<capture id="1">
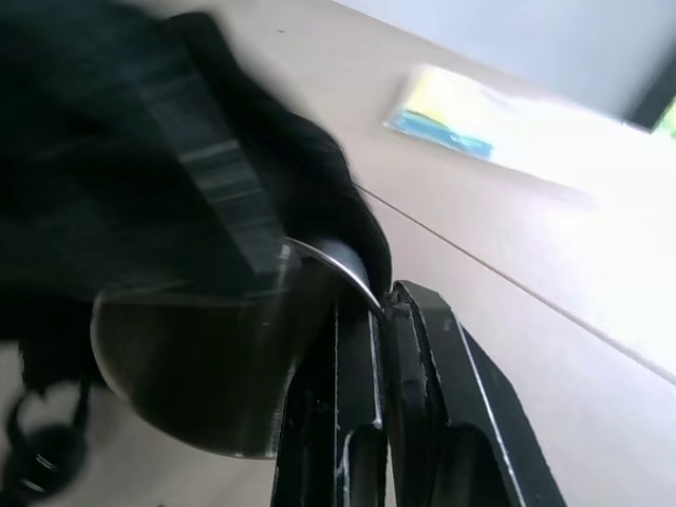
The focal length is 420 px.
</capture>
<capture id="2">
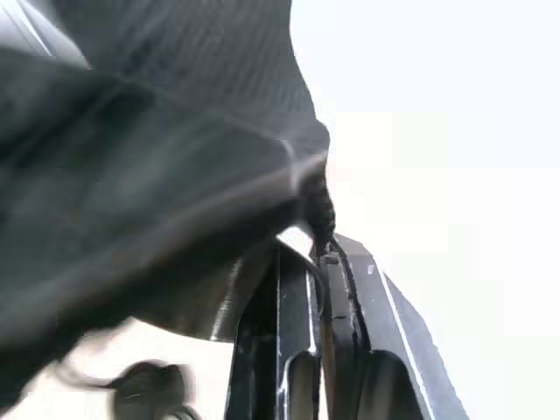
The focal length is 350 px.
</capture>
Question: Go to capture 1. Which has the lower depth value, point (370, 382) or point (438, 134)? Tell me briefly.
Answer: Comparing point (370, 382) with point (438, 134), the nearer to the camera is point (370, 382).

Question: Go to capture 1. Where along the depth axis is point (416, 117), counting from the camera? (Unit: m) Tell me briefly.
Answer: Point (416, 117) has a depth from the camera of 0.310 m.

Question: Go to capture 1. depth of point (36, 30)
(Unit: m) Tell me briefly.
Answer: Point (36, 30) is at a depth of 0.062 m.

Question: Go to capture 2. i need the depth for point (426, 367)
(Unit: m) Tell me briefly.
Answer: The camera sees point (426, 367) at a depth of 0.056 m.

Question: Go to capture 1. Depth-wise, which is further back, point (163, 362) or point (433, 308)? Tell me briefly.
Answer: Depth comparison of point (163, 362) and point (433, 308): the farther is point (163, 362).

